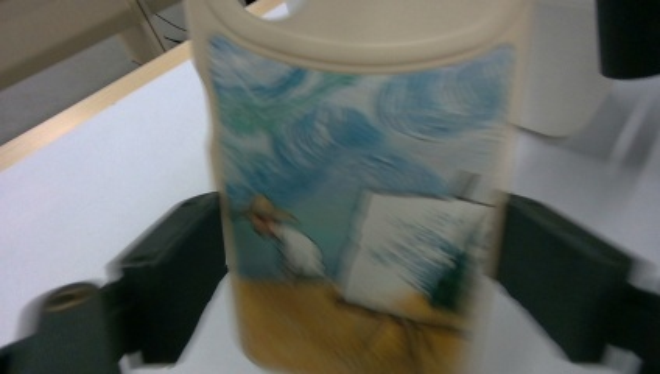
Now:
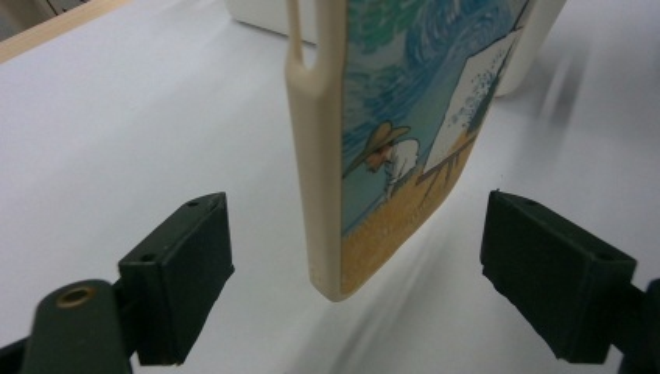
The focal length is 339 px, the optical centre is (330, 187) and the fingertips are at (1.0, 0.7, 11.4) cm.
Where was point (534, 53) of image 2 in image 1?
[605, 91]
